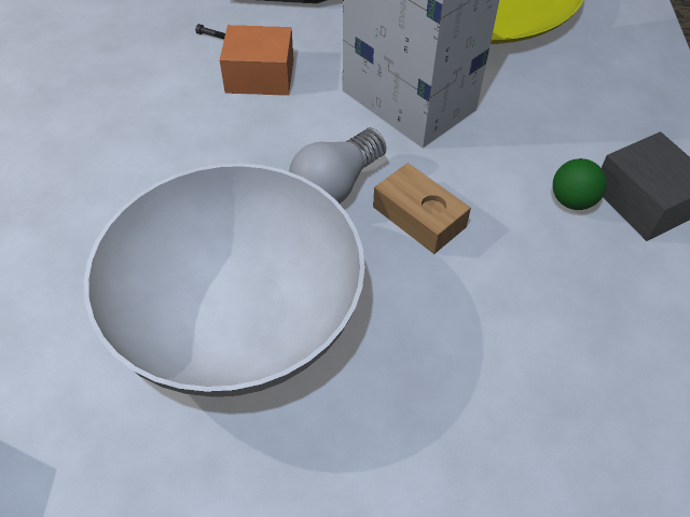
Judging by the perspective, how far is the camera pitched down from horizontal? 54°
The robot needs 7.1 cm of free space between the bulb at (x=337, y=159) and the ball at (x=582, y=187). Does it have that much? yes
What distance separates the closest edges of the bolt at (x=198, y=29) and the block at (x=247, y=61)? 1.9 cm
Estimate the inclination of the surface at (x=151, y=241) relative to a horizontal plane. 56°
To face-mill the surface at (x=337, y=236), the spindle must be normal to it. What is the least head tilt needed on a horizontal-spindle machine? 23°
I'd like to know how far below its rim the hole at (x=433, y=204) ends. 0.6 cm
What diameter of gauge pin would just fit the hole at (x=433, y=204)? 1.9 cm
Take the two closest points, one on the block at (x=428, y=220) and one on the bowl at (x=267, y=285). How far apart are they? 6.0 cm
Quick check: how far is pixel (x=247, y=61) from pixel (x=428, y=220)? 22.0 cm
